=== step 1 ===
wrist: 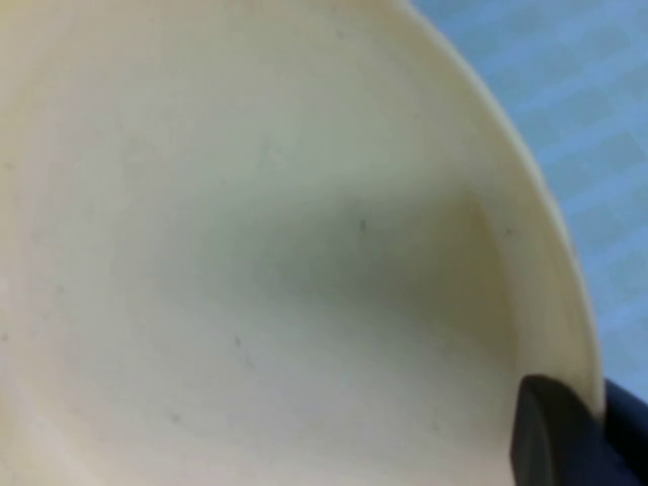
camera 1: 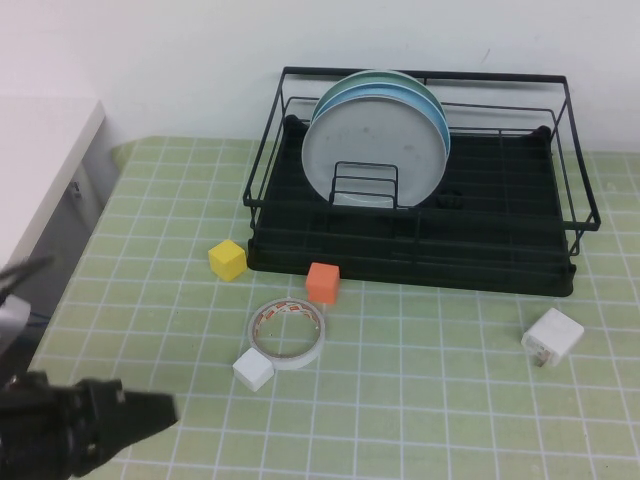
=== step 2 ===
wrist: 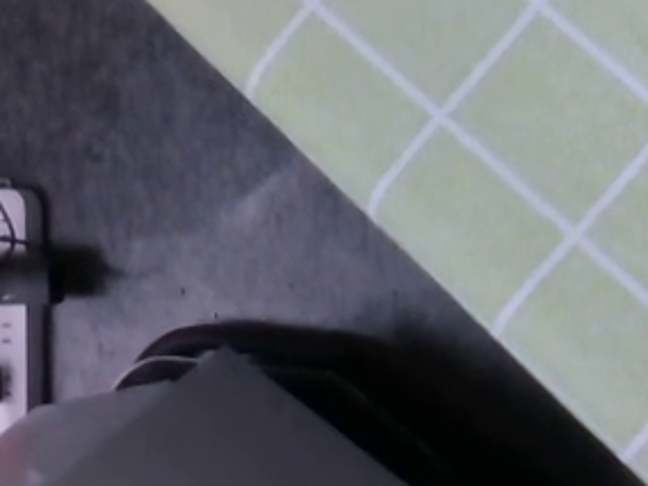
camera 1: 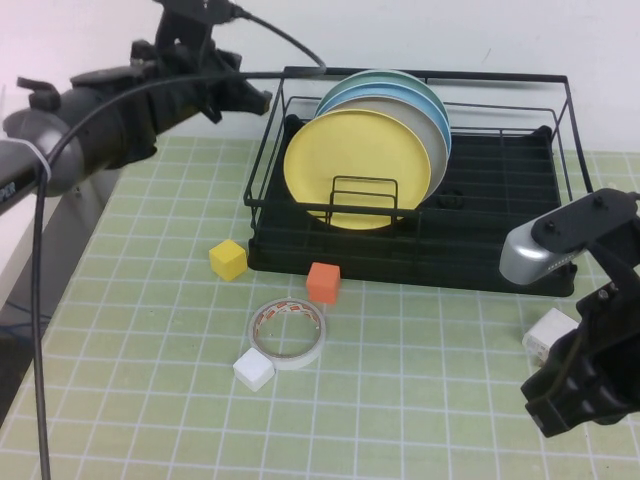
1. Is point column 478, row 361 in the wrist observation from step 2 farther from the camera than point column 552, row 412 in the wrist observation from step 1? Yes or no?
yes
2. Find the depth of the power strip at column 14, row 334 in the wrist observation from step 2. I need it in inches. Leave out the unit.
46.7
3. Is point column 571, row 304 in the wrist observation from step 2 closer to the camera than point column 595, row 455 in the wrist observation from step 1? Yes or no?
no
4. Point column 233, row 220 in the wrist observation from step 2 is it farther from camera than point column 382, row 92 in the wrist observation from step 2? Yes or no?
yes
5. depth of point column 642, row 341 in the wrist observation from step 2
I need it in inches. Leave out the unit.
14.2
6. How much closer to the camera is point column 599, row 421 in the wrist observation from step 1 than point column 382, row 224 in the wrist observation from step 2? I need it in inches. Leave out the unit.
11.3
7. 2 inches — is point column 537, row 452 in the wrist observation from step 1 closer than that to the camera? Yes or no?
no
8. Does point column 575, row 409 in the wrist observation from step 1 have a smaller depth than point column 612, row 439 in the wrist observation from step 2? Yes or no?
yes
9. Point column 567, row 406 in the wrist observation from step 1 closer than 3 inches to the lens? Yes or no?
no
